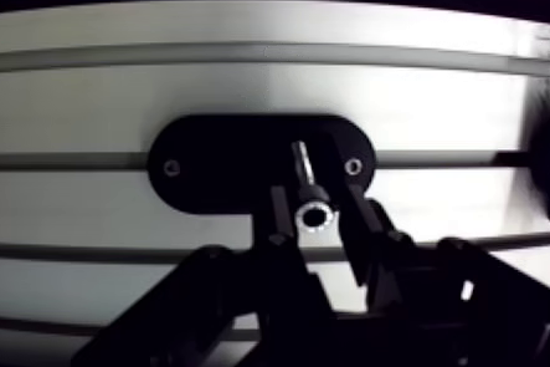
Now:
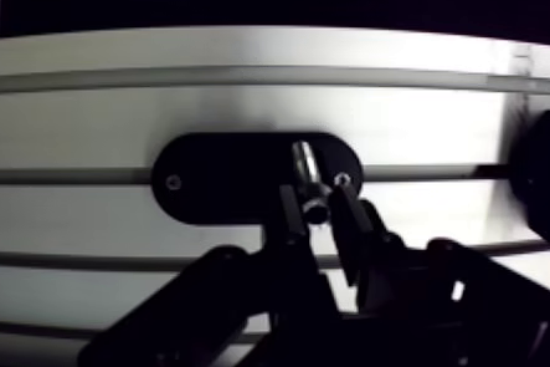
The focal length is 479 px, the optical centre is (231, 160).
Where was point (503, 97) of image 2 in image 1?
[524, 81]
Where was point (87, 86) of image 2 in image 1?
[81, 65]
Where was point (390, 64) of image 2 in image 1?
[406, 42]
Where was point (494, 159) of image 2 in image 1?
[515, 146]
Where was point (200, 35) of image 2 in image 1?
[202, 9]
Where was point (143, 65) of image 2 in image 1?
[141, 41]
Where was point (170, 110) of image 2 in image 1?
[170, 89]
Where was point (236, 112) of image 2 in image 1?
[240, 92]
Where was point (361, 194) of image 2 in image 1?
[375, 182]
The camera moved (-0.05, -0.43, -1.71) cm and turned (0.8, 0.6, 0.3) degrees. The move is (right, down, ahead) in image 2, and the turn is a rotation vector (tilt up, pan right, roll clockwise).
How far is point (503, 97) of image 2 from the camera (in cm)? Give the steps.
In image 1: (524, 81)
Lens distortion: too large to triangulate
Depth ~ 23.2 cm
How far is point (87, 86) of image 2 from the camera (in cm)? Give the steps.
In image 1: (81, 65)
Lens distortion: too large to triangulate
Depth ~ 23.2 cm
